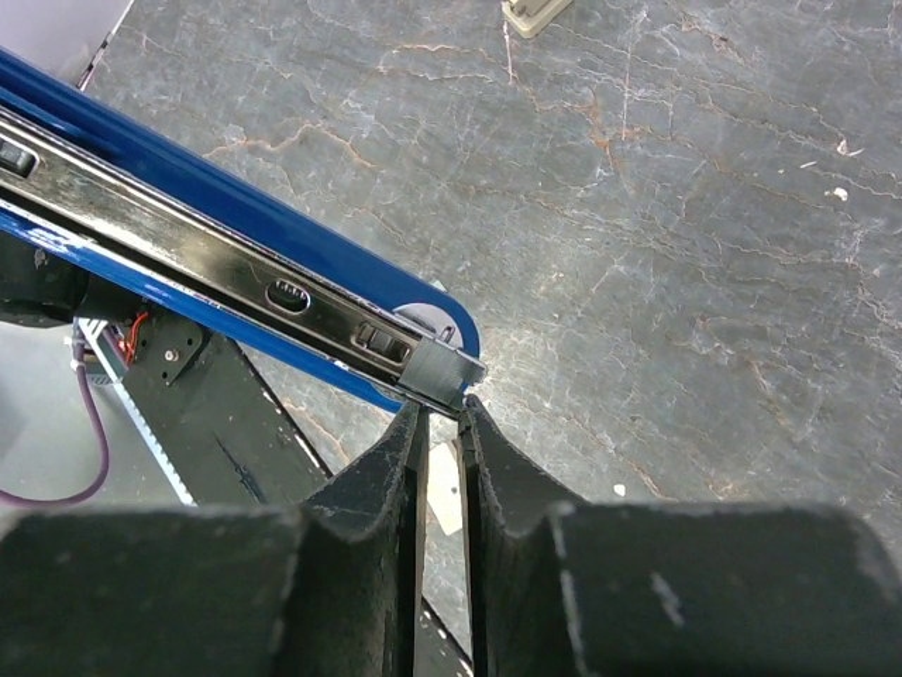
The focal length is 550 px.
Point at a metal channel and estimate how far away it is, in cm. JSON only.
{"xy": [79, 193], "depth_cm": 11.0}
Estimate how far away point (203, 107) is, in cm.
49.5
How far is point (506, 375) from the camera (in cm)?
36.3
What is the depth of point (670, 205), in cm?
33.0
